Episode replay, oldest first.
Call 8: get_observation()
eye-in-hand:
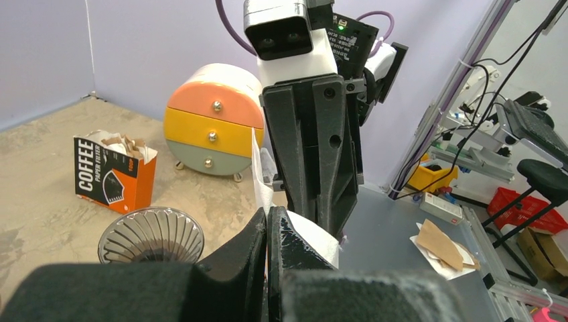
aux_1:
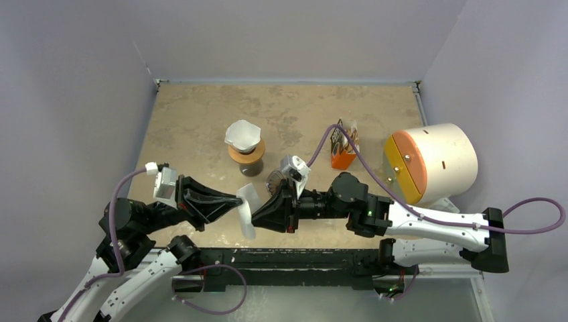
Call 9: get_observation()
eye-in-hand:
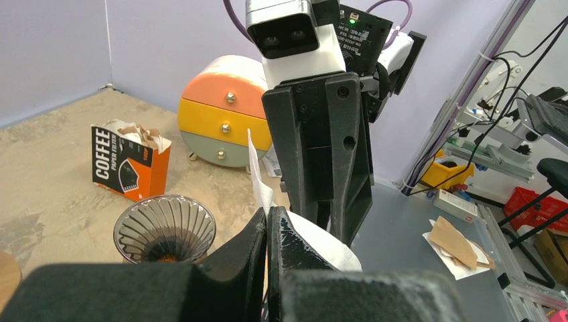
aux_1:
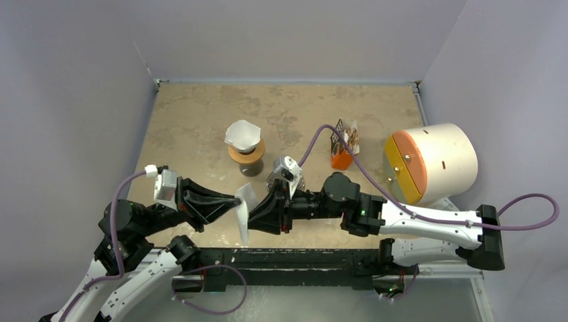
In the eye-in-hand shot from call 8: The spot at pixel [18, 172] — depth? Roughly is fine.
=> approx. 0.60 m
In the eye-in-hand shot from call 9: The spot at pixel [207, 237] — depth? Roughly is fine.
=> approx. 0.37 m
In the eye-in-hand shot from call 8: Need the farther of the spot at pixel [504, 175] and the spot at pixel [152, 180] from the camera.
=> the spot at pixel [504, 175]
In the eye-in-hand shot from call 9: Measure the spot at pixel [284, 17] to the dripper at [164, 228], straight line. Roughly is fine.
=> approx. 0.32 m
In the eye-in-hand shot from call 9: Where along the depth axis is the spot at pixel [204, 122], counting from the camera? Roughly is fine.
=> approx. 0.66 m
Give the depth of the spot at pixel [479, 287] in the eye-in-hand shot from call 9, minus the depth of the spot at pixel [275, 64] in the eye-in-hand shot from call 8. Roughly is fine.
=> 0.43 m
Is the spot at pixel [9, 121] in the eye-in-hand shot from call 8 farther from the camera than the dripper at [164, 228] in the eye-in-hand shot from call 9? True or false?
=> true
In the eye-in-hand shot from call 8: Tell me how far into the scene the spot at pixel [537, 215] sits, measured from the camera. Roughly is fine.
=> approx. 1.88 m
